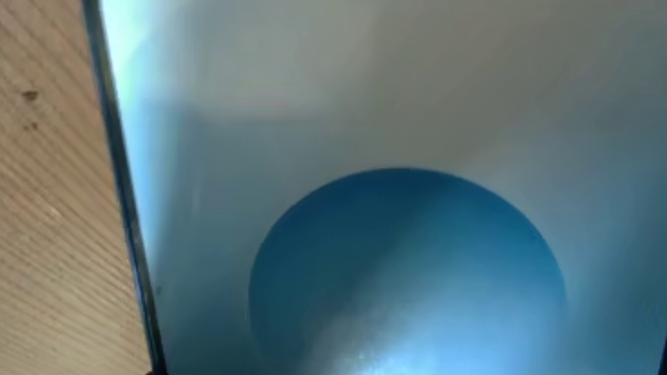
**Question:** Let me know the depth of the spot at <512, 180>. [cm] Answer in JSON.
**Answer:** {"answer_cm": 6.8}

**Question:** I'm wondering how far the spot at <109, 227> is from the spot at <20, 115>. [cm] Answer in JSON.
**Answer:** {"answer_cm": 5.6}

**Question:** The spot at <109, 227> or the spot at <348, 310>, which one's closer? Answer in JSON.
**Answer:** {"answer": "spot at <348, 310>"}

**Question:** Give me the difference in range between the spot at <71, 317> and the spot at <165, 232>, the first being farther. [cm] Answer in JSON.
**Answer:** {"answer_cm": 17.9}

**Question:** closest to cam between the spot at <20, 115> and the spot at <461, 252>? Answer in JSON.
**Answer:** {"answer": "spot at <461, 252>"}

